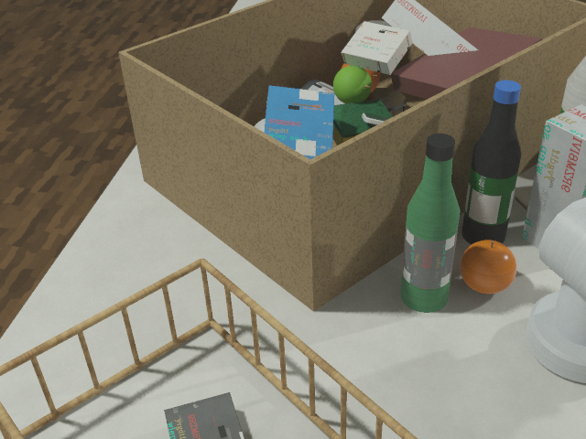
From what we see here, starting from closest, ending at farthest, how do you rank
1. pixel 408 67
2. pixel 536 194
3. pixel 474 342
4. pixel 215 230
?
pixel 474 342 < pixel 536 194 < pixel 215 230 < pixel 408 67

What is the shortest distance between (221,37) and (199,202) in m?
0.273

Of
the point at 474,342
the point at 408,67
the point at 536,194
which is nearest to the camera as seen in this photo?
the point at 474,342

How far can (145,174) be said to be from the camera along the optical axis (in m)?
1.124

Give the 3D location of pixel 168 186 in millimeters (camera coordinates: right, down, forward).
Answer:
(-188, -50, 1075)

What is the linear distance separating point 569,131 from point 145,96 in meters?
0.561

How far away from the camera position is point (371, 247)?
0.920 metres

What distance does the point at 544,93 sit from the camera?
3.441ft

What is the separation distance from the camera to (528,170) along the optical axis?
44.33 inches

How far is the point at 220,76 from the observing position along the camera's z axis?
3.735 feet

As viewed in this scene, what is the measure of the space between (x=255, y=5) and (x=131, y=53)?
0.744 feet

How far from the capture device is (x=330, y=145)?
988 millimetres

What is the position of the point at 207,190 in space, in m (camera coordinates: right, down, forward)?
(-0.117, -0.039, 0.979)

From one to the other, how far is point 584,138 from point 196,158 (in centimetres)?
48.9

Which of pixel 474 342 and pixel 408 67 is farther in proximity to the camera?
pixel 408 67

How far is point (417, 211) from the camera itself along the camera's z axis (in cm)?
81.0

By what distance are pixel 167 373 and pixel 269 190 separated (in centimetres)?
24.4

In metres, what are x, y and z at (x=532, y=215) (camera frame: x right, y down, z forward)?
(0.322, -0.006, 0.962)

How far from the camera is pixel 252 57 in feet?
3.823

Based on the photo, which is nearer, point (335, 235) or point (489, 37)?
point (335, 235)

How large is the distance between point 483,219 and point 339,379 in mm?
381

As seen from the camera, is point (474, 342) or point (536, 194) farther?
point (536, 194)

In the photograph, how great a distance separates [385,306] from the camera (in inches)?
35.40
